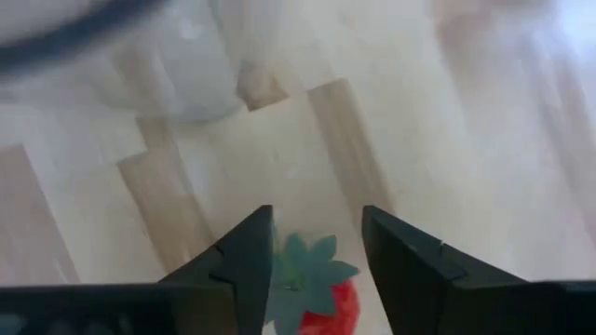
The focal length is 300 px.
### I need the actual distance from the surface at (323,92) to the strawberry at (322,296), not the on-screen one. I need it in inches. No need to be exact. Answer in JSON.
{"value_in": 3}

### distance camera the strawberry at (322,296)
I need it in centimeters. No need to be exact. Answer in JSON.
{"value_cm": 12}

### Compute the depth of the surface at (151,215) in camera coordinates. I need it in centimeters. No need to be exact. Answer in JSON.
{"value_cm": 12}

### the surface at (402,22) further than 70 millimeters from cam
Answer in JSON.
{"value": true}

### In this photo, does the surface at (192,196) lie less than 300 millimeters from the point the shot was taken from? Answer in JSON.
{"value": true}

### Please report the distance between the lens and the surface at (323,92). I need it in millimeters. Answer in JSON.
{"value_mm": 127}

